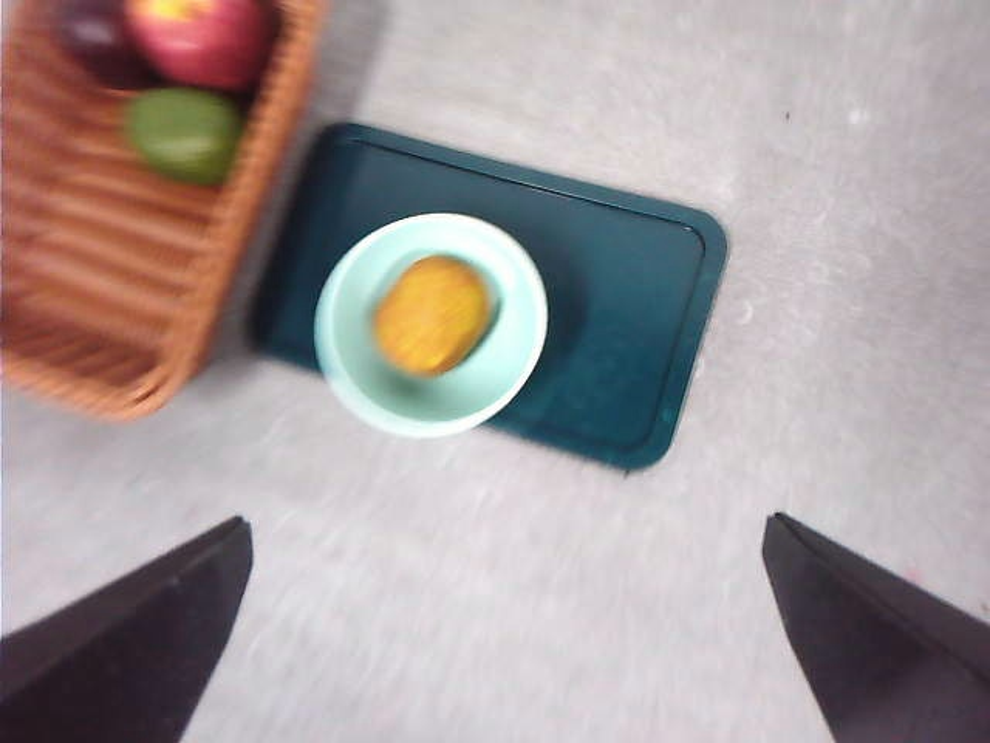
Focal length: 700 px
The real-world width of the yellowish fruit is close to 0.066 m.
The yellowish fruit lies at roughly 0.402 m from the camera.
